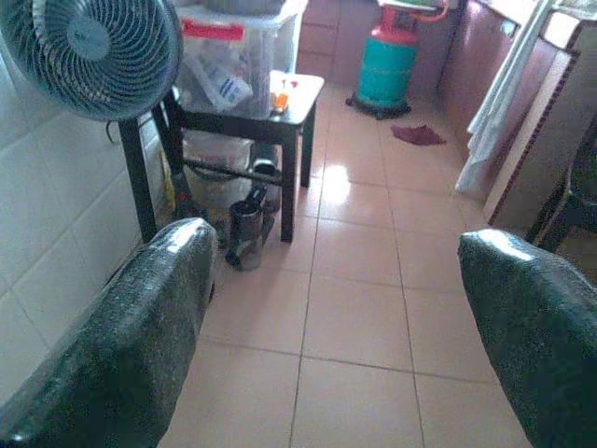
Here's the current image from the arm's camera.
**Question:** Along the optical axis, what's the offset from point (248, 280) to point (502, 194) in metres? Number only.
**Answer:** 0.216

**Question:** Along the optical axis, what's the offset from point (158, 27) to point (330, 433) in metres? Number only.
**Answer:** 0.224

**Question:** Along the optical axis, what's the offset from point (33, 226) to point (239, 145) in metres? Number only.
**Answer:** 0.424

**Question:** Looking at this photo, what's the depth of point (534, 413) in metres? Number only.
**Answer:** 0.071

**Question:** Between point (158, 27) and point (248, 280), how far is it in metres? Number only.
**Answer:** 0.711

